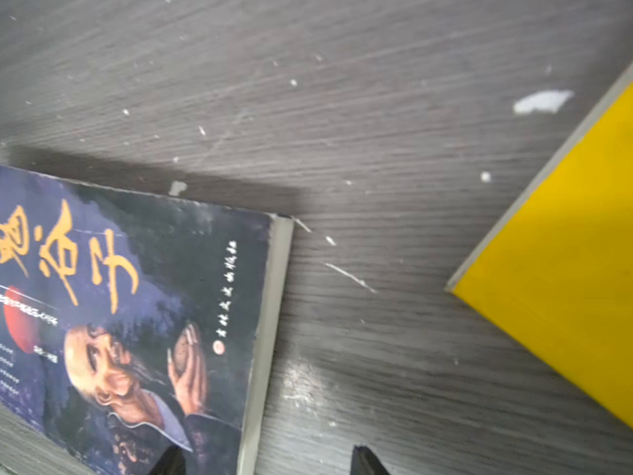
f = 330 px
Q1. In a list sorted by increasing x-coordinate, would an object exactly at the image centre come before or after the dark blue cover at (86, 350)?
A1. after

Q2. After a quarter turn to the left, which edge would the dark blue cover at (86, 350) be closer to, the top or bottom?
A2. bottom

